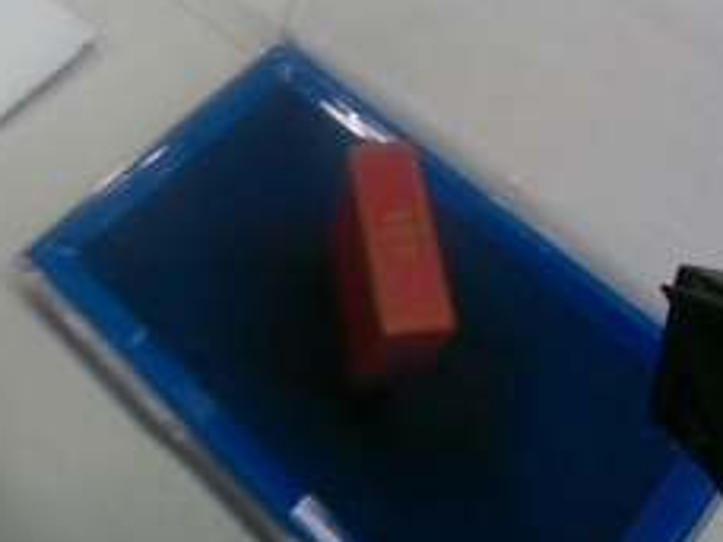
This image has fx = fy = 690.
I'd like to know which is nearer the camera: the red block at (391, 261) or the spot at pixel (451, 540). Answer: The red block at (391, 261)
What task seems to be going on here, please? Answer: Picking up or placing a red block in a blue tray
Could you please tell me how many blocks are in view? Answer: There is one block in view.
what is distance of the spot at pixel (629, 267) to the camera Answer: About 0.177 metres
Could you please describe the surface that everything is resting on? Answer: Everything is resting on a plain, light grey or off-white surface.
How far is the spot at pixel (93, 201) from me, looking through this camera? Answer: About 0.147 metres
